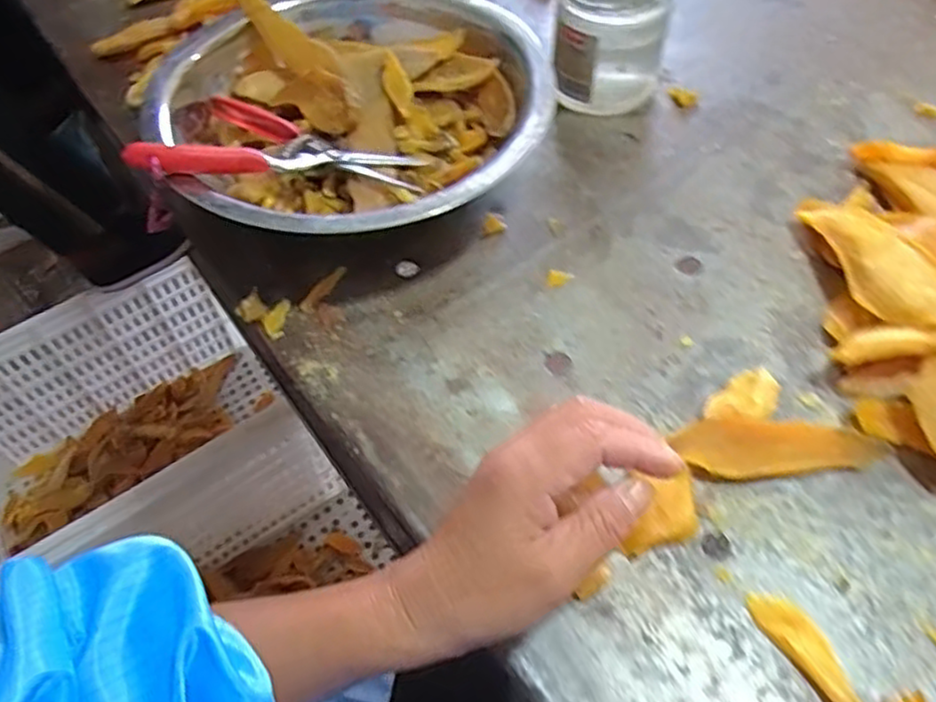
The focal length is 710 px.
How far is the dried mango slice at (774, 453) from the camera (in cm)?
37.4
